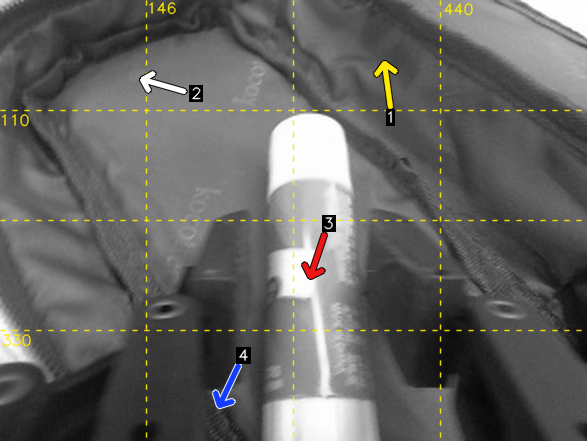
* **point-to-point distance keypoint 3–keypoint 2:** 12.2 cm.
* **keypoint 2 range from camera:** 16.0 cm.
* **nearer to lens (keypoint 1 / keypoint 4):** Keypoint 4.
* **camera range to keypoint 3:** 8.3 cm.
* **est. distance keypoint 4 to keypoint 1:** 12.6 cm.
